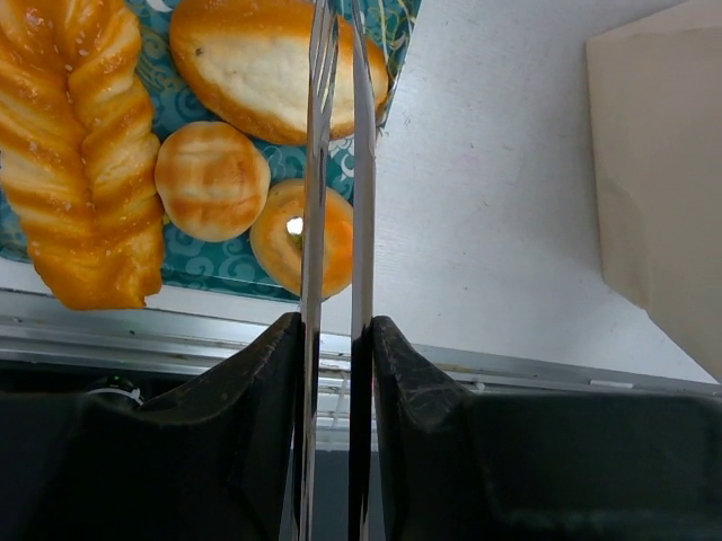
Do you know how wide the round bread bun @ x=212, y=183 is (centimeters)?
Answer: A grasp on the round bread bun @ x=212, y=183 requires a jaw opening of about 7.7 cm.
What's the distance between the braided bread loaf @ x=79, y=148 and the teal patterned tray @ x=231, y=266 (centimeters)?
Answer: A straight line from the braided bread loaf @ x=79, y=148 to the teal patterned tray @ x=231, y=266 would be 13.8 cm long.
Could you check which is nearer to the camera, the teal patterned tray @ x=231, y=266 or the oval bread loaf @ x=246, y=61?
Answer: In the depth comparison of the teal patterned tray @ x=231, y=266 and the oval bread loaf @ x=246, y=61, the closer one is the oval bread loaf.
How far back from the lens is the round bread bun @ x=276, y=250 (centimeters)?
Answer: The camera sees the round bread bun @ x=276, y=250 at a depth of 33.8 cm.
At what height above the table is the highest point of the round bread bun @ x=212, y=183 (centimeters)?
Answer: The top of the round bread bun @ x=212, y=183 is 6.8 cm above the table.
